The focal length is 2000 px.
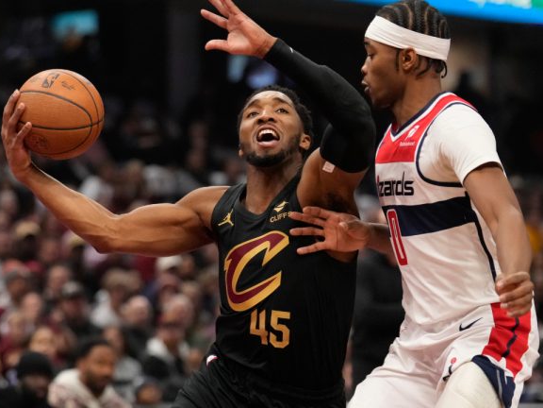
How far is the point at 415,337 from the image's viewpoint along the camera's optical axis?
8207 mm

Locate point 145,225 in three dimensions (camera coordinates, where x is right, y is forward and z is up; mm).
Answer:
(-585, 9284, -99)

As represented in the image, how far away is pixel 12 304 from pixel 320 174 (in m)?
9.50

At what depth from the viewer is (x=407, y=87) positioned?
26.9 ft

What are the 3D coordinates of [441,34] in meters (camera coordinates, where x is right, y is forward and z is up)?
(0.70, 8.25, 0.70)

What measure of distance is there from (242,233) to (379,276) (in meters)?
5.28

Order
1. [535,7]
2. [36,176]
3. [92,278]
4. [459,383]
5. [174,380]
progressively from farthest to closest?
[535,7] → [92,278] → [174,380] → [36,176] → [459,383]

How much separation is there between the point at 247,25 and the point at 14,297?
33.1ft

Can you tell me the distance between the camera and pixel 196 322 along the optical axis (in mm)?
19733

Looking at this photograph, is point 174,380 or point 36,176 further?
point 174,380

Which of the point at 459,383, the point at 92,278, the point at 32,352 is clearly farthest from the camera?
the point at 92,278

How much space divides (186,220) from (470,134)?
7.17 ft

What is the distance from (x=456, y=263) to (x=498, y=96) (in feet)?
85.1

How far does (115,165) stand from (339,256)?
15991 mm

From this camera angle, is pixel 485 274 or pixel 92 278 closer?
pixel 485 274

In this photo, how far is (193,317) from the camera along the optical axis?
1955 centimetres

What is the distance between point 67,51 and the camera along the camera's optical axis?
95.7 feet

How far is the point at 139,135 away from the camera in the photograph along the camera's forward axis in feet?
85.0

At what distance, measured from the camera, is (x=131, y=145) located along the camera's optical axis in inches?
1011

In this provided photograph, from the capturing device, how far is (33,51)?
28.9 m

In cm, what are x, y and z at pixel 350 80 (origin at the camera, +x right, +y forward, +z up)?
(123, 3119, 192)

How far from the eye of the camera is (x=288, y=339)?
28.3ft

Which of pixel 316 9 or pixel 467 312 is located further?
pixel 316 9
